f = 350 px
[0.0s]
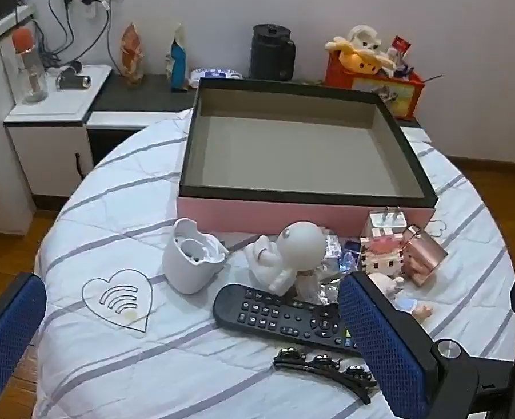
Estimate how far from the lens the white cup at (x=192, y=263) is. about 286 mm
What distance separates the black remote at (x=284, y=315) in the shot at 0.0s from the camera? about 297 mm
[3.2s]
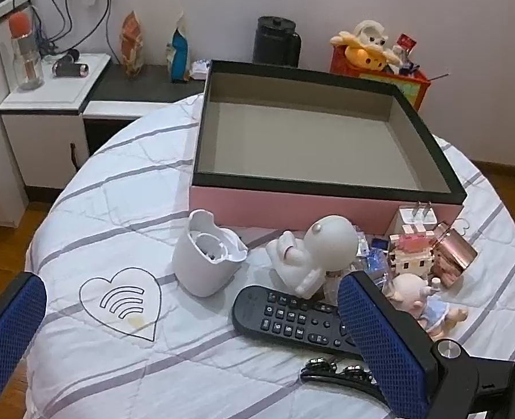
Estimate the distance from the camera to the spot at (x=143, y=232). about 302 mm
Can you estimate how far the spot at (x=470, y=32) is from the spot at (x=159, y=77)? about 1311 mm
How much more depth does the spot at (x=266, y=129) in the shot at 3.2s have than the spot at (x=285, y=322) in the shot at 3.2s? about 178 mm
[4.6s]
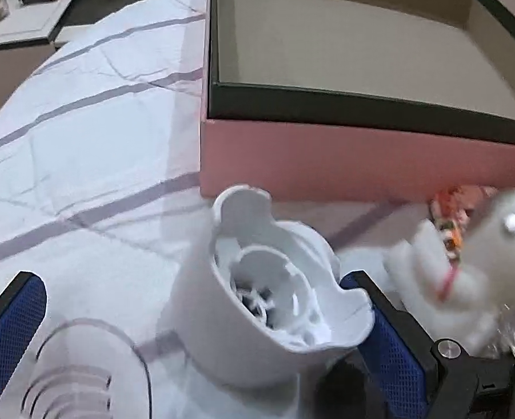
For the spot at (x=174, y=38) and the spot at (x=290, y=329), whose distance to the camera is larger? the spot at (x=174, y=38)
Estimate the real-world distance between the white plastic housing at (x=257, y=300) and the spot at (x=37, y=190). about 108 mm
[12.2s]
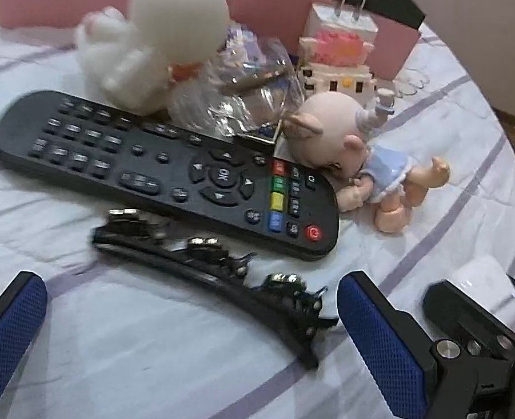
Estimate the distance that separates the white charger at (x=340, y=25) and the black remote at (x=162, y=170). about 123 mm
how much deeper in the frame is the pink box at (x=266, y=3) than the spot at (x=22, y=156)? about 69 mm
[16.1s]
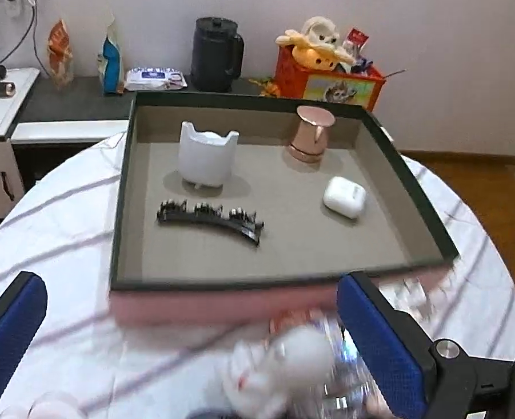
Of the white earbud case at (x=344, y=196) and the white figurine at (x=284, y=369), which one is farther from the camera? the white earbud case
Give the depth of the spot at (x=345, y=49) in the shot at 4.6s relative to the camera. about 226 mm
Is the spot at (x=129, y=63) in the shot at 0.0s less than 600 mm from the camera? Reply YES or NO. NO
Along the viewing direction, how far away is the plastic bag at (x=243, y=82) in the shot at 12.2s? about 144 mm
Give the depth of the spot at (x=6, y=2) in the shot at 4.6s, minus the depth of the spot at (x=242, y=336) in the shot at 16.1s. 460 mm
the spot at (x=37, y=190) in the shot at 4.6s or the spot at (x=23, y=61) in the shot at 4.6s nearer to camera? the spot at (x=37, y=190) in the shot at 4.6s
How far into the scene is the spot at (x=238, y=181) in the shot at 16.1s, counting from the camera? about 357 mm
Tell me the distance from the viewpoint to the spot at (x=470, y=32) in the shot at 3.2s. about 1171 mm
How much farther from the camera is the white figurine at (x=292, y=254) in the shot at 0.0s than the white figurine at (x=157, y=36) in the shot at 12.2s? 173 mm
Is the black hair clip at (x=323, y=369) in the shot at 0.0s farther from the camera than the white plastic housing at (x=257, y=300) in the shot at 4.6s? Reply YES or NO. YES
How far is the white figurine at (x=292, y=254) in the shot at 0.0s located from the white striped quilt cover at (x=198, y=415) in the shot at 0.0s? about 151 mm
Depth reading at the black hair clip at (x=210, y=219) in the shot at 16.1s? about 302 mm
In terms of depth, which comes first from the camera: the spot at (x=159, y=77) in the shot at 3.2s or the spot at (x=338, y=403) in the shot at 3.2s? the spot at (x=338, y=403) in the shot at 3.2s
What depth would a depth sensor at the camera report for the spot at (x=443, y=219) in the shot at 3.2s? about 337 mm
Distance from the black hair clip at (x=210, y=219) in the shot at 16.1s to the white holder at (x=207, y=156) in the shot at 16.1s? about 58 mm
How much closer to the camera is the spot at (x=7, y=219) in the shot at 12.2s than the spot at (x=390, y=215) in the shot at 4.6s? 53 mm
